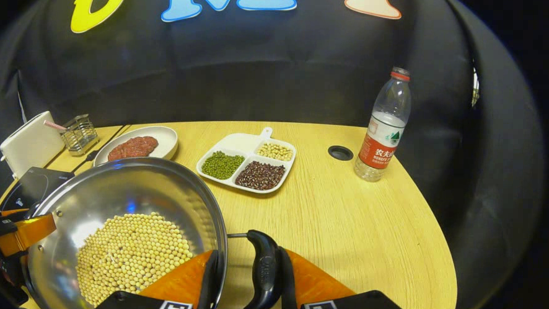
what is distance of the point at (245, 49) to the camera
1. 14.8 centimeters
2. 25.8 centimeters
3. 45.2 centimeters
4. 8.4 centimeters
3.
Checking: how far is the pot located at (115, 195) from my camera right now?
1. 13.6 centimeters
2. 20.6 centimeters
2.
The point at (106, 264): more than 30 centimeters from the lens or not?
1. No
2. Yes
1.
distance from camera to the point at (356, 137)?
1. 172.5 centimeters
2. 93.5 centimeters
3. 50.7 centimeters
3.
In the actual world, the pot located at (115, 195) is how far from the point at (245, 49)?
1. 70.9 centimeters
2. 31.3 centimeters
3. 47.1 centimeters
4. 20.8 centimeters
3.
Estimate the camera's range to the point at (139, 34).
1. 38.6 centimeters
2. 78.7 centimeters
1.
